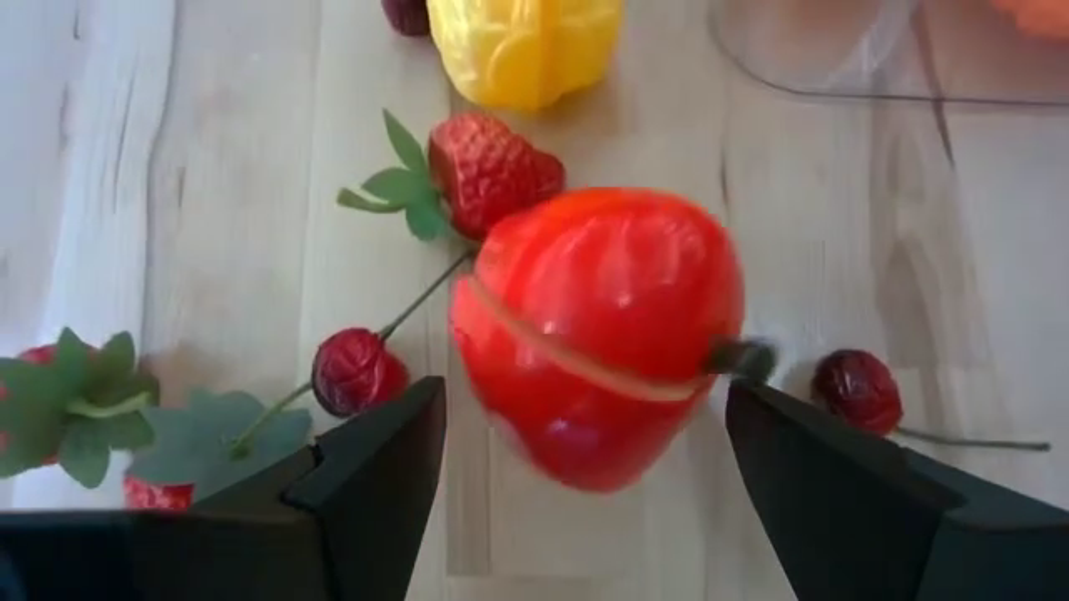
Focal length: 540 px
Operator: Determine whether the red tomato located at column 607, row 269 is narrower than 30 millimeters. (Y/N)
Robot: N
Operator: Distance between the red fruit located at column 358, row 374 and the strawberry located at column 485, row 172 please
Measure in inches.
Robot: 2.3 inches
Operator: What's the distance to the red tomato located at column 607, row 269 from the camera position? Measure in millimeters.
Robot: 88 millimeters
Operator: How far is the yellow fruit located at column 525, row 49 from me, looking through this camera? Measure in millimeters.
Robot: 123 millimeters
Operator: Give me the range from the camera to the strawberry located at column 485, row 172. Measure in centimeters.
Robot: 12.8 centimeters
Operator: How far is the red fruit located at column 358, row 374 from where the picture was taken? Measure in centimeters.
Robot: 13.1 centimeters
